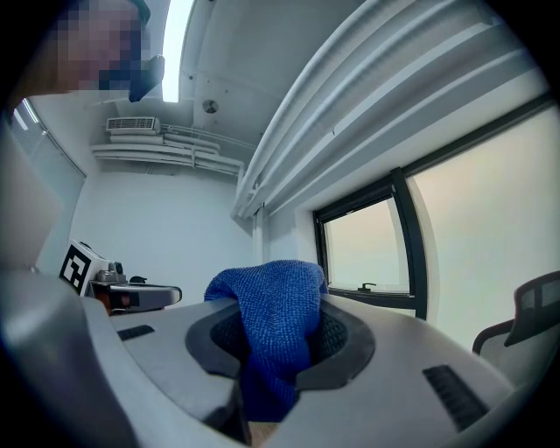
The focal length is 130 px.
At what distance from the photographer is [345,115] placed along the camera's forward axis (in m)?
0.563

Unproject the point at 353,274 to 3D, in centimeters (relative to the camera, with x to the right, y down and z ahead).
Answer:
(66.0, 46.1, 109.3)

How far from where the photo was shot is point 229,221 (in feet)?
6.805

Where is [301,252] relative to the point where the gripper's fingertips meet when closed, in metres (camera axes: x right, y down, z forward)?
(0.208, 0.229, 1.194)

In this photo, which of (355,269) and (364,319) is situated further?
(355,269)

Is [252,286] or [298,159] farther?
[298,159]

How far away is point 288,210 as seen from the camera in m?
1.514

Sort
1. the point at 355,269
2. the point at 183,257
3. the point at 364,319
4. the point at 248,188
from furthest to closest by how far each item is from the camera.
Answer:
1. the point at 183,257
2. the point at 248,188
3. the point at 355,269
4. the point at 364,319

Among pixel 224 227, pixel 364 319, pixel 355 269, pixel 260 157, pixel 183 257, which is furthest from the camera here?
pixel 224 227

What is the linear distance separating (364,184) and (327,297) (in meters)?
1.126

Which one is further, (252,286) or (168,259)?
(168,259)

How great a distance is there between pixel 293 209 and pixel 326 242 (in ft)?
1.674

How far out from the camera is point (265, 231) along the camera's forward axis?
1901 mm

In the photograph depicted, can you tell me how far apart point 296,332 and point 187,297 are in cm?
211.9

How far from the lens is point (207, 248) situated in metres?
1.794

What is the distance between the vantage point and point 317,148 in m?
0.847

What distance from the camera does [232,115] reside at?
62.72 inches

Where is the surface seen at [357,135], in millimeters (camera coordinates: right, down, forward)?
(510, -599, 718)

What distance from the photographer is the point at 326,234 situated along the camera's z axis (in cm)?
141.2

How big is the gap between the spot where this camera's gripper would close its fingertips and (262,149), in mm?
947

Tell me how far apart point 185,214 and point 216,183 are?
0.747m

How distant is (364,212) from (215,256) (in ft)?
6.422

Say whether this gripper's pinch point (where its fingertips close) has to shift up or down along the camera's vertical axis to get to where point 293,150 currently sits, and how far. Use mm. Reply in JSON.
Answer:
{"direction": "up", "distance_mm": 583}

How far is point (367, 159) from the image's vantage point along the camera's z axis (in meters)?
0.683

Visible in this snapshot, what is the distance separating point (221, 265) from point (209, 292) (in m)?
1.999

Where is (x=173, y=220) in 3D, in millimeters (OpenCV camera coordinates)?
(-1579, -50, 1631)

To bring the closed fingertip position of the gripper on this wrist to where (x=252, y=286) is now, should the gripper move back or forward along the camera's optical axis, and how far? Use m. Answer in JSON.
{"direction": "back", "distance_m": 0.028}
